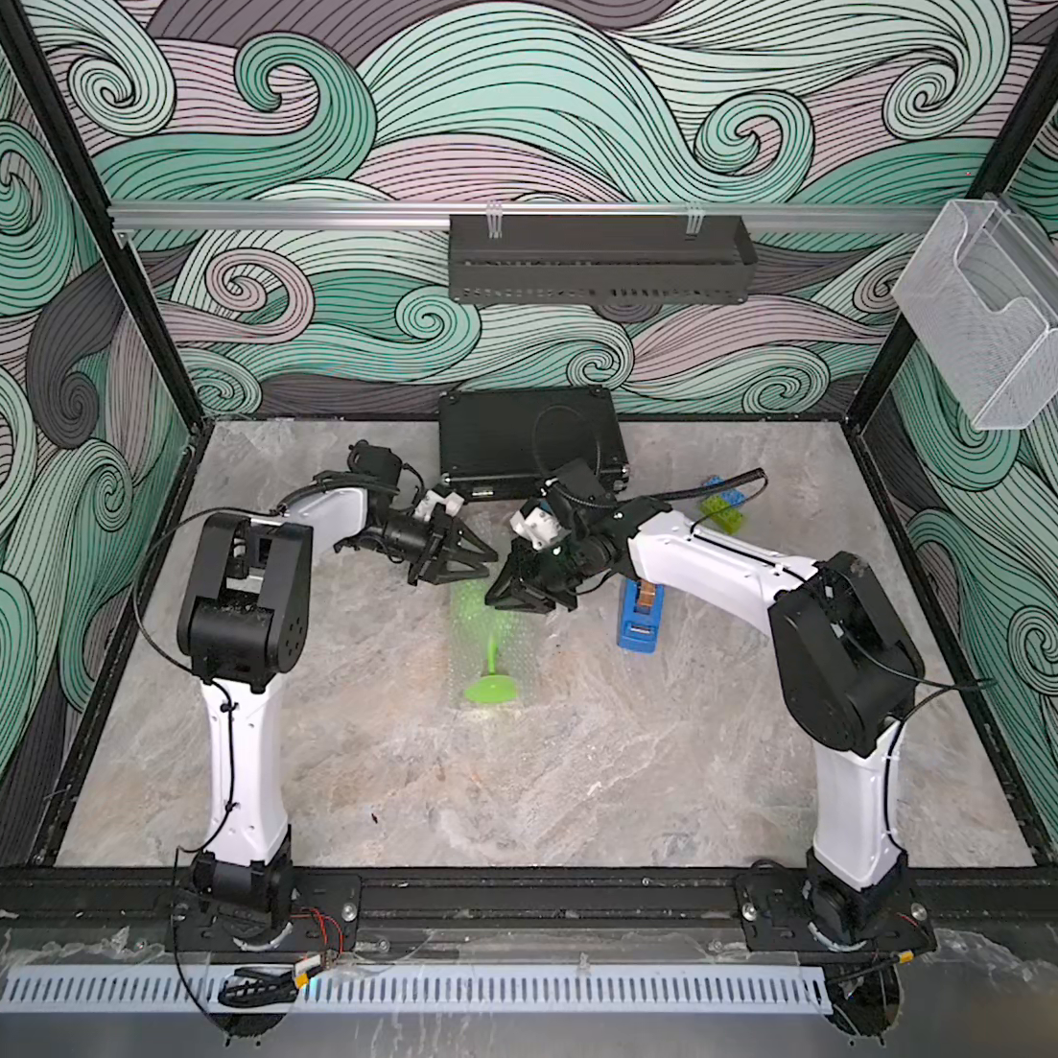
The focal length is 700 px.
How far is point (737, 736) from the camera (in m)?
0.877
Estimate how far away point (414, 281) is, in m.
1.078
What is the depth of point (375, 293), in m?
1.101
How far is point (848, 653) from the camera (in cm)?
51.8
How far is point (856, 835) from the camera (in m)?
0.603
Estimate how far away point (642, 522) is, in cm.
69.4
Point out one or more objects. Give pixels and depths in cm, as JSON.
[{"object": "black case", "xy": [534, 438], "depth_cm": 79.8}]
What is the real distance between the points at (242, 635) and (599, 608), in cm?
55.4
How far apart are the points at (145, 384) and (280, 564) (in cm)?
69.8
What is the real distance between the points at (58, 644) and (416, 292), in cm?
69.8
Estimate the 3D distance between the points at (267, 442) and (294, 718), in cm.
50.6
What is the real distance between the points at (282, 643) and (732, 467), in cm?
84.8
